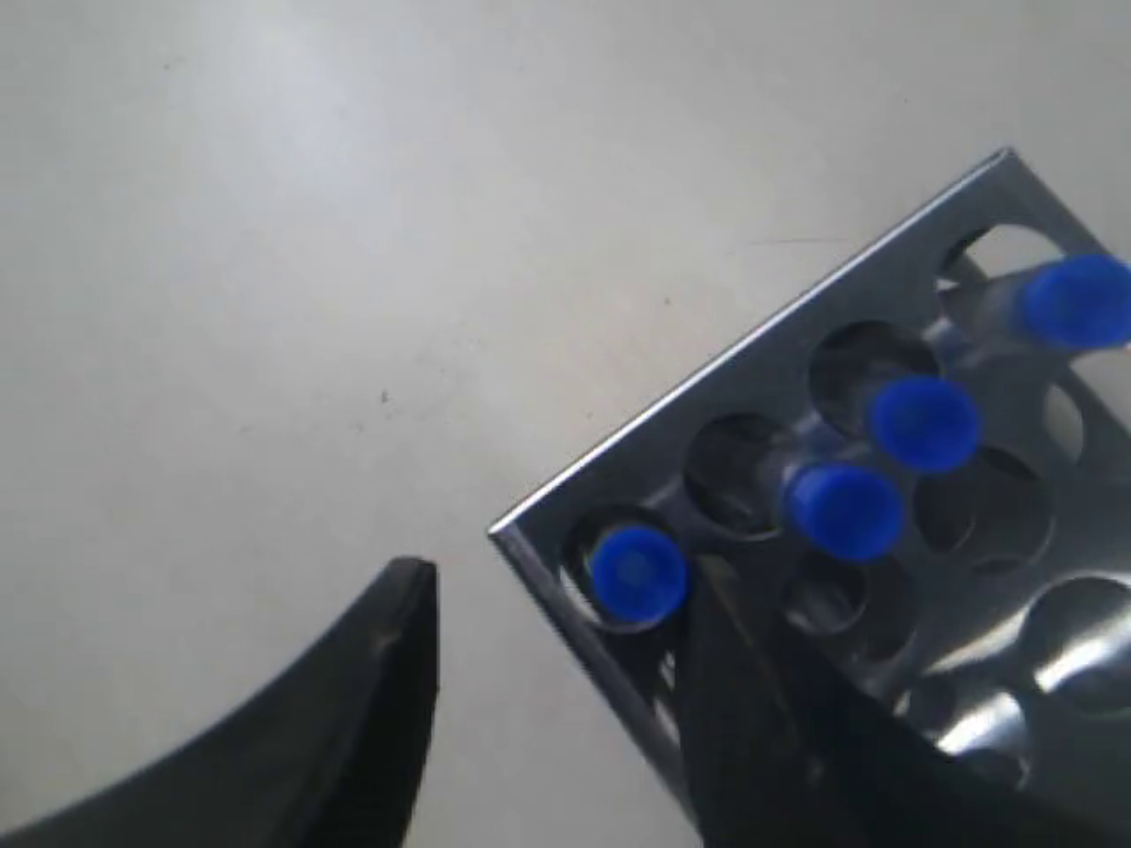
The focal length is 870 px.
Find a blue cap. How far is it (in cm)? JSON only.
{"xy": [1073, 304], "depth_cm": 10.5}
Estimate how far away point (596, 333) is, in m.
0.23
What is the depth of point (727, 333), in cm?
22.3
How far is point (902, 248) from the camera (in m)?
0.14
